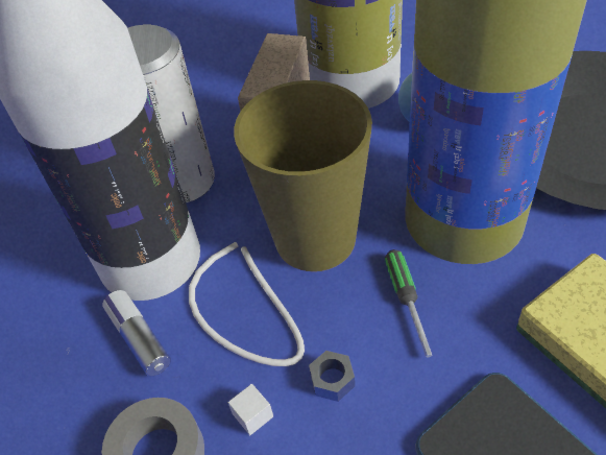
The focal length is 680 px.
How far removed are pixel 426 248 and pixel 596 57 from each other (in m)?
0.247

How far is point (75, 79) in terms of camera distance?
338 mm

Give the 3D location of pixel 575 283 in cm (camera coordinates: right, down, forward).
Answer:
(17.4, 3.6, 43.2)

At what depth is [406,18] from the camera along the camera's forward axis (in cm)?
66.8

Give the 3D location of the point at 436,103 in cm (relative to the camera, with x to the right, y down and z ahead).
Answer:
(7.6, -7.0, 38.4)

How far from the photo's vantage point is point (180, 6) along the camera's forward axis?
0.713m

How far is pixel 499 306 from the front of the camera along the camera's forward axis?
1.493 ft

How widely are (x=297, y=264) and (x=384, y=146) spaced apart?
0.140 m

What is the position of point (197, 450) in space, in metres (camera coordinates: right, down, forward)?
(-0.061, 0.129, 0.394)

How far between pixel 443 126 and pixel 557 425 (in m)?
0.186

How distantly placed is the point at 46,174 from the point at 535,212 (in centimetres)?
34.0

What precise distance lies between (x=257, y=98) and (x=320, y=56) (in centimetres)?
13.9

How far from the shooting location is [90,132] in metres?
0.361

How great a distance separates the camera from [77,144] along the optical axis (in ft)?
1.197

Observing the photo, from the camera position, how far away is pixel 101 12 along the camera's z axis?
1.136 feet

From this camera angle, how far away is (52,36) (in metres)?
0.327

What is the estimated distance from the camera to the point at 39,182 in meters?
0.566

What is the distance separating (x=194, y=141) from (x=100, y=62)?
157 mm
